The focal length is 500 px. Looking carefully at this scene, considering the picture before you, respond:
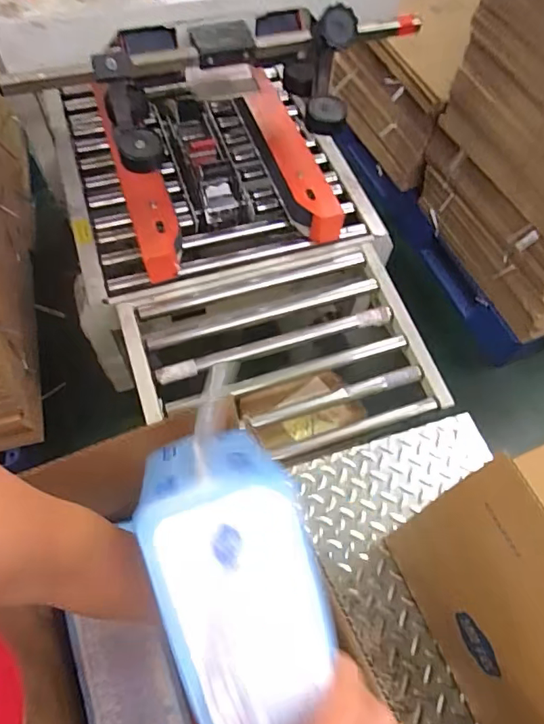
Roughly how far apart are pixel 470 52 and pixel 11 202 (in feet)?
3.963

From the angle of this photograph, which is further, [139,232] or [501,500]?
[139,232]

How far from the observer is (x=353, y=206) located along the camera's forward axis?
1.178 metres

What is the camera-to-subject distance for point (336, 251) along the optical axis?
1.131 meters

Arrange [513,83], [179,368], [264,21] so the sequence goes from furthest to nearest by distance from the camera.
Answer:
[513,83] → [179,368] → [264,21]

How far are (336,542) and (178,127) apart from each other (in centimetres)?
113.1

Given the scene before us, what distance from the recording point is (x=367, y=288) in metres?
1.082

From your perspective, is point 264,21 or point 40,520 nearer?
point 40,520

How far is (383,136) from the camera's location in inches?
62.66

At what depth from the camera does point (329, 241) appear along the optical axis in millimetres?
1134

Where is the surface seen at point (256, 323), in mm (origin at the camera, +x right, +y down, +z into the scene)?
(-33, -83, 1062)

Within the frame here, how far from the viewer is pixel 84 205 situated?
120.9 cm

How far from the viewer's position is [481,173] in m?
1.297

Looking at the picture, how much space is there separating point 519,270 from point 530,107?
1.281 feet

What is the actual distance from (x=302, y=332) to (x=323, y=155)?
0.513 meters

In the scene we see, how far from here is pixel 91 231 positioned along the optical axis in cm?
115.7

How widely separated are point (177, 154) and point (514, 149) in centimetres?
81.2

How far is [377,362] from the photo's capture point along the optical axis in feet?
3.599

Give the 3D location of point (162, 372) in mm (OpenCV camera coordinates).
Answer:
(-218, 22, 988)

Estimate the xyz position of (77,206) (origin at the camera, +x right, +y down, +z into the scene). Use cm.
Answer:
(-48.2, -38.6, 122.5)

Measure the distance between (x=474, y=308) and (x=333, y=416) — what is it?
0.677m

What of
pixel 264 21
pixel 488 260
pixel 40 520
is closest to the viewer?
pixel 40 520

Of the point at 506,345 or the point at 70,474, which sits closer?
the point at 70,474
